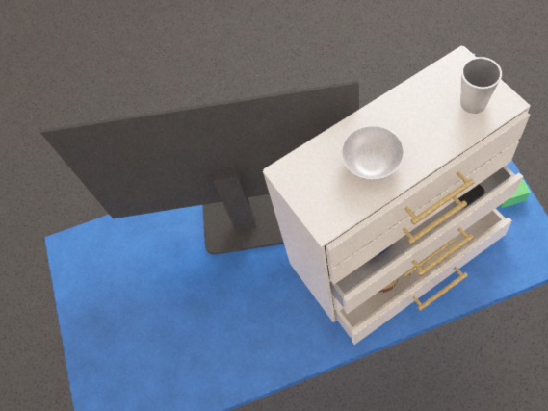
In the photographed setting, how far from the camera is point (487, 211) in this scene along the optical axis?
1316 millimetres

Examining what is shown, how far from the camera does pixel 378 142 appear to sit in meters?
1.12

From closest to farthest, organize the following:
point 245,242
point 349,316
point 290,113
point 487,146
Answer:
point 487,146 < point 290,113 < point 349,316 < point 245,242

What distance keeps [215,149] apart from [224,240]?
1.167 ft

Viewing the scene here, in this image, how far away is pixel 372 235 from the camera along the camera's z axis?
1.12 m

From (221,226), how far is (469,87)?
0.78 m

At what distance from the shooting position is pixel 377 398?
209.4 centimetres

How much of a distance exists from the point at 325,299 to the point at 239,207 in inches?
12.19

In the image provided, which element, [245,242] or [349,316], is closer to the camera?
[349,316]

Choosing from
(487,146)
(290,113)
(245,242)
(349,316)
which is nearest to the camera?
(487,146)

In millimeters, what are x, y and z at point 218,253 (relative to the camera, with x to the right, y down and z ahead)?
(-142, 123, 1581)

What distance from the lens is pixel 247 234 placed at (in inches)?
62.62

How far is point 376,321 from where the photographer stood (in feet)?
4.53

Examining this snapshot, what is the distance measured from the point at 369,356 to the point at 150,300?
0.94m

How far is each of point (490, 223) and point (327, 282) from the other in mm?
541

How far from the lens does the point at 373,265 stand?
131.3cm

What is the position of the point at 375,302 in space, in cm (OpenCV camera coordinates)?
(24.4, 23.5, 146.3)

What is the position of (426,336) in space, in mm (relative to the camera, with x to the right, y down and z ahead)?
(546, 470, 2166)

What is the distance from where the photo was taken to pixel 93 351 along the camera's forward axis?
4.967 feet

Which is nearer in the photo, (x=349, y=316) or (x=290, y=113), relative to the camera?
(x=290, y=113)

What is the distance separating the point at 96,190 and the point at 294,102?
512 millimetres

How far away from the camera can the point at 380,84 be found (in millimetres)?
2695

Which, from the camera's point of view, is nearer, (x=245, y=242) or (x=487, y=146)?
(x=487, y=146)
